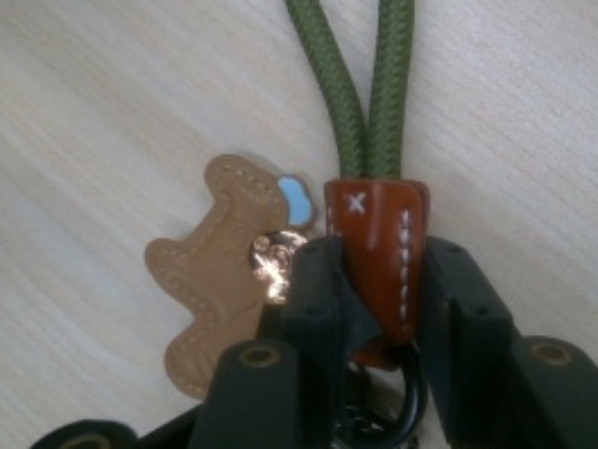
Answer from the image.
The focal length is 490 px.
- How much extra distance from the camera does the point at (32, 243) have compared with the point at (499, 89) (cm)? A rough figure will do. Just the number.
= 3
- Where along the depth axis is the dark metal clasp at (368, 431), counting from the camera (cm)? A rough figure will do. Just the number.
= 10
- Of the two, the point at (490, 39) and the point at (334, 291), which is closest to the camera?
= point at (334, 291)
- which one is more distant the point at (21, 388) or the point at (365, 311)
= point at (21, 388)
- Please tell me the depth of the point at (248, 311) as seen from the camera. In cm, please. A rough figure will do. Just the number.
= 11
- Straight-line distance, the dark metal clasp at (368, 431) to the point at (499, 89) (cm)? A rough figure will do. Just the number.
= 7
